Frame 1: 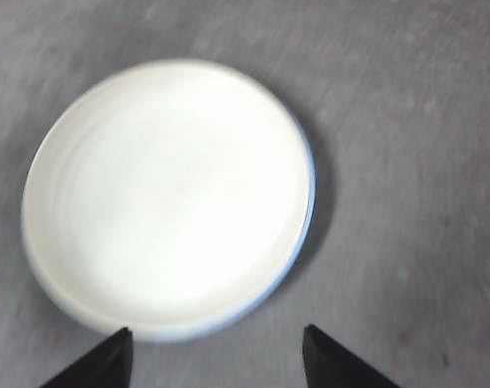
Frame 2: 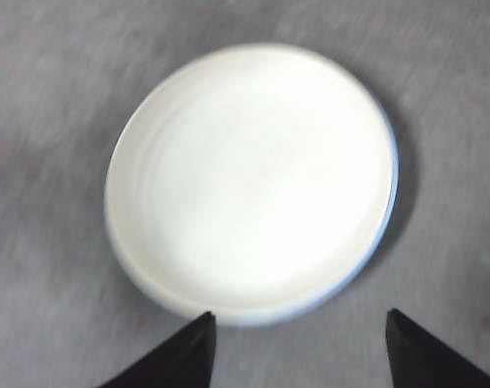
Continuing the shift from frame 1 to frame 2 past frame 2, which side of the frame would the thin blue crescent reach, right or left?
right
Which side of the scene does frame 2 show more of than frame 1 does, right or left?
left
